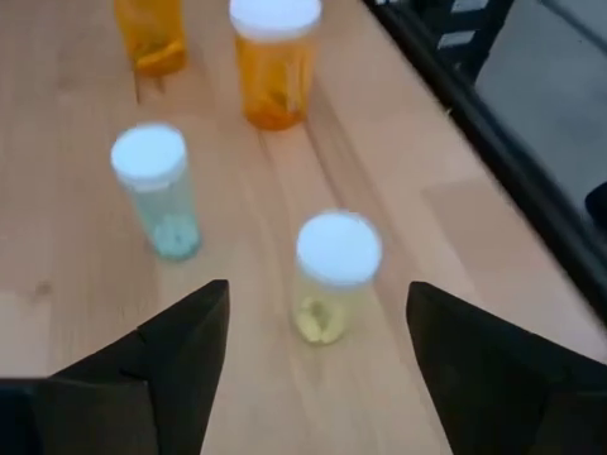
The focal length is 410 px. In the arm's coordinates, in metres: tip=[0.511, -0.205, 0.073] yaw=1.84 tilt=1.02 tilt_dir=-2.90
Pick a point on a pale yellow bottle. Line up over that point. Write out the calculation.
Pale yellow bottle: pixel (330, 277)
Where the gripper would land: (301, 383)
Gap right in the image ≈ 0.005 m
Gap up in the image ≈ 0.013 m
Image right, in the arm's axes = (cos(yaw), sin(yaw)) = (cos(1.84), sin(1.84)) = (-0.266, 0.964)
Image up, in the arm's axes = (-sin(yaw), cos(yaw)) = (-0.964, -0.266)
Move = gap right × image right + gap up × image up = 0.005 × (-0.266, 0.964) + 0.013 × (-0.964, -0.266) = (-0.014, 0.001) m
New position = tip + move = (0.511, -0.205) + (-0.014, 0.001) = (0.497, -0.204) m
Distance to move = √((-0.014)² + 0.001²) = 0.014 m
Already lined up (within 0.02 m)? 0.014 < 0.02, so yes
